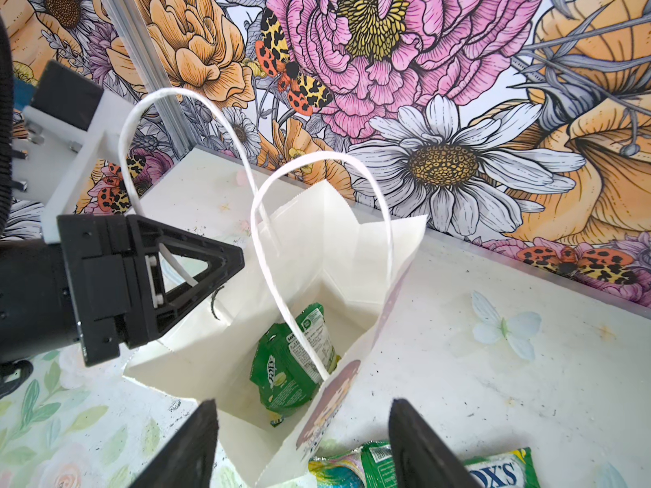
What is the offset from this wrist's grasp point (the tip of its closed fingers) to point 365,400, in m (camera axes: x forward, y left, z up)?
(0.300, -0.063, -0.157)

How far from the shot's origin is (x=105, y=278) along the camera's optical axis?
0.421ft

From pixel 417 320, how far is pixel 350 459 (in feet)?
0.71

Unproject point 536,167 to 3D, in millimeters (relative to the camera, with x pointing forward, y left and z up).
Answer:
(408, -289, 97)

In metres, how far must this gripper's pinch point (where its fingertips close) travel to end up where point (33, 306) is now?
0.14

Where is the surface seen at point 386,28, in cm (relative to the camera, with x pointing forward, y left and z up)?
(36.6, -7.6, 25.5)

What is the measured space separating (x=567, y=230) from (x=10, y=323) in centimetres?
62.2

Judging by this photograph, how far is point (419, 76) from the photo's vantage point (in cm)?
38.9

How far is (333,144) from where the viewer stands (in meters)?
0.53

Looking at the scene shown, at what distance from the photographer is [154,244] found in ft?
0.52

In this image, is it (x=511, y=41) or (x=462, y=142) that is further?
(x=462, y=142)

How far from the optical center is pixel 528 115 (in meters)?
0.37

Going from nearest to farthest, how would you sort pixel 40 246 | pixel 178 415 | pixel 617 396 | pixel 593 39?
pixel 40 246 < pixel 593 39 < pixel 178 415 < pixel 617 396

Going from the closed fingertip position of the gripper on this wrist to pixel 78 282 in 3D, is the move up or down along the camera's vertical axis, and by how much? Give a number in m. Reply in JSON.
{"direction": "up", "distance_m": 0.037}

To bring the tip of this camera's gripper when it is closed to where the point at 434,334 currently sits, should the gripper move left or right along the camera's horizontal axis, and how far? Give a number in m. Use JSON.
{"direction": "right", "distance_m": 0.178}

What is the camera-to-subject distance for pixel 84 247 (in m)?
0.12

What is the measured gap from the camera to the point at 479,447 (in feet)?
1.21

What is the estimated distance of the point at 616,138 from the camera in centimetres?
35.0

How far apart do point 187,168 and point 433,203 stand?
0.57 meters

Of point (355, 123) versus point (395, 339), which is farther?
point (355, 123)

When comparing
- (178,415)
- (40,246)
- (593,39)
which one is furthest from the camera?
(178,415)

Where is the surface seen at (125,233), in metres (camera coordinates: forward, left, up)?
(0.140, 0.109, 0.005)

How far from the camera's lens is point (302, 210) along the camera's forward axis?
0.894 feet

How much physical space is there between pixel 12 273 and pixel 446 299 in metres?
0.51

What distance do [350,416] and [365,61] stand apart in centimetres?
46.8

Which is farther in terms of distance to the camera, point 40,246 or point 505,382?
point 505,382

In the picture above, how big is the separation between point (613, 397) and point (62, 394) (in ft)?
2.65
